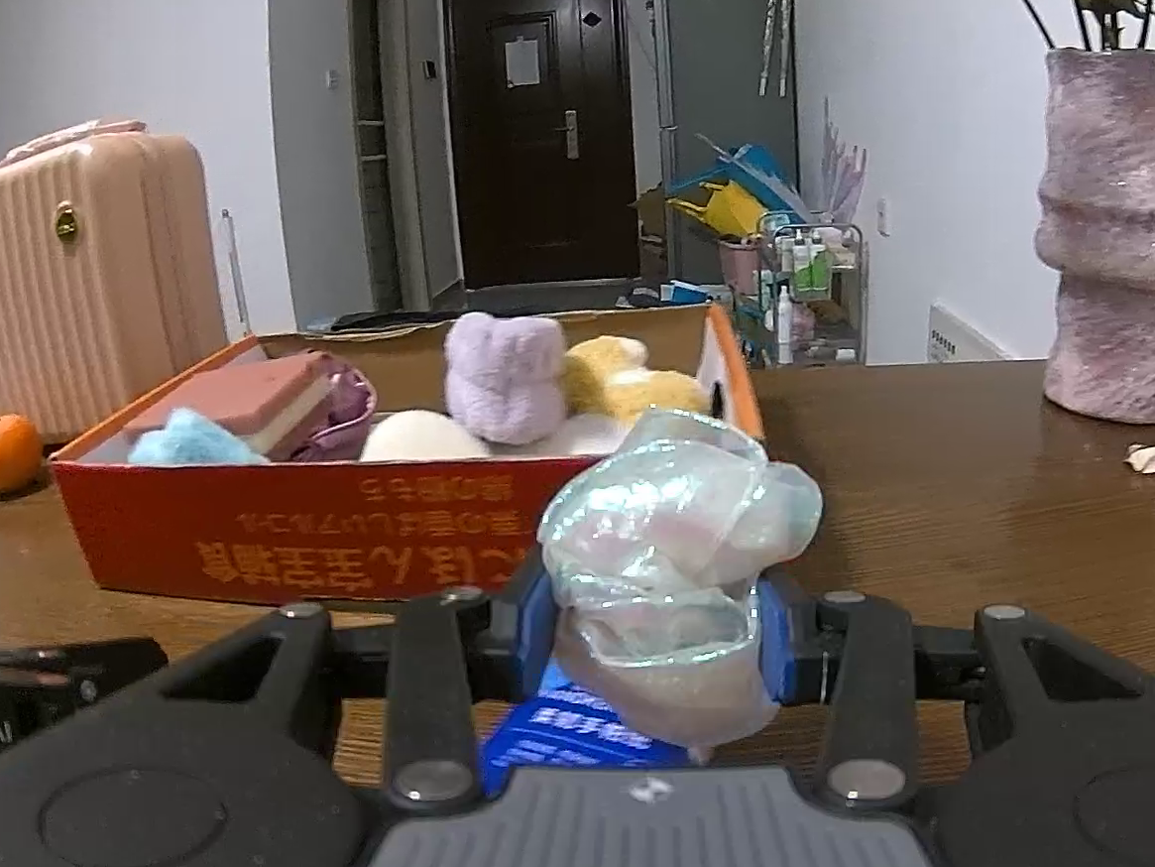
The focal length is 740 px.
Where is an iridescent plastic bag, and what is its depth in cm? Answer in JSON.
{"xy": [659, 540], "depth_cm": 12.5}
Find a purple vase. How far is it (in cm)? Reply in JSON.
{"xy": [1127, 230], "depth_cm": 37.7}
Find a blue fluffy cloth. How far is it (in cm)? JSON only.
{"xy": [191, 441], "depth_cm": 26.6}
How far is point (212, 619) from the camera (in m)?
0.274
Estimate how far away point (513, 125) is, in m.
4.562
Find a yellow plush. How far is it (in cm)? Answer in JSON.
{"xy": [610, 378], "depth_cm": 36.9}
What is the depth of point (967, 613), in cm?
26.5
